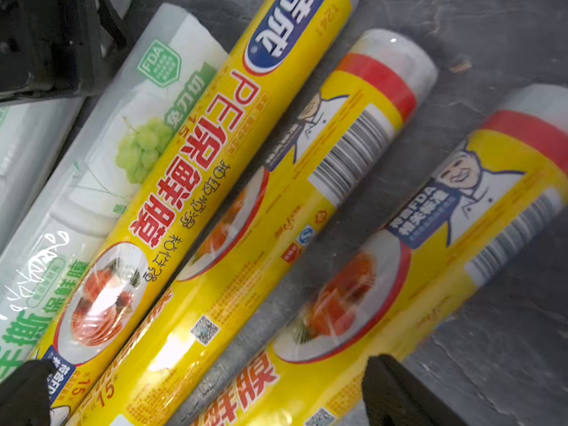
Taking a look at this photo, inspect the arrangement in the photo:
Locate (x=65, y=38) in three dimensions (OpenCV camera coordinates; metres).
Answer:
(-0.102, -0.077, 0.138)

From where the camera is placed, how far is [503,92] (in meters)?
0.187

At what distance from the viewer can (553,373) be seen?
17.6 centimetres

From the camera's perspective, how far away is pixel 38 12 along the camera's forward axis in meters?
0.123

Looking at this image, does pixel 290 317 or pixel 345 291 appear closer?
pixel 345 291

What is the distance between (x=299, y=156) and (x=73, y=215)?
0.406 feet

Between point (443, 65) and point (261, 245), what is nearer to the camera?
point (261, 245)

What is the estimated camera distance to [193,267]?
161mm

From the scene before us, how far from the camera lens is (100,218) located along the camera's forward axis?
174 millimetres

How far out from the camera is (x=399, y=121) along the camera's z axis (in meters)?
0.164

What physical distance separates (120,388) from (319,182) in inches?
5.19

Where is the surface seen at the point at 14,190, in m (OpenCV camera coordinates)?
(-0.162, -0.012, 0.175)

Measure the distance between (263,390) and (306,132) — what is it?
0.107m

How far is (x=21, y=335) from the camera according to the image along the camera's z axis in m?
0.171

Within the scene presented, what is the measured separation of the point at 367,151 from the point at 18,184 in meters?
0.195

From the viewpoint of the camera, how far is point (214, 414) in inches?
6.32

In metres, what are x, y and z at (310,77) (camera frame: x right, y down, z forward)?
(0.014, -0.072, 0.198)

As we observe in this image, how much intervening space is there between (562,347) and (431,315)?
66 millimetres

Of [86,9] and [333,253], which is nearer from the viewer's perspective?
[86,9]

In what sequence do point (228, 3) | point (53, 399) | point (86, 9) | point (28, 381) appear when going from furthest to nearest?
point (228, 3) → point (53, 399) → point (86, 9) → point (28, 381)

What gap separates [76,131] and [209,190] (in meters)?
0.116

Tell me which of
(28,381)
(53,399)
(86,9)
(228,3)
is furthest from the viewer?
(228,3)

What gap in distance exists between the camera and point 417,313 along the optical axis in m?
0.147
